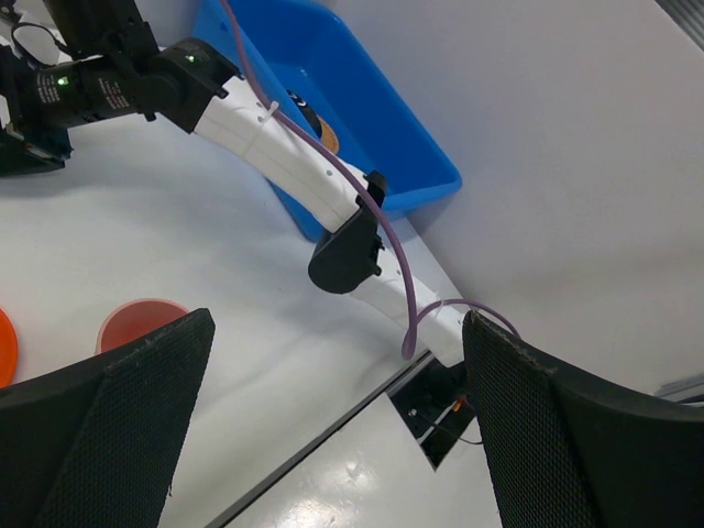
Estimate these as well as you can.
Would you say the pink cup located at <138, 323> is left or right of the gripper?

left

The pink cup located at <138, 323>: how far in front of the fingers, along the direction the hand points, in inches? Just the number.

4.7

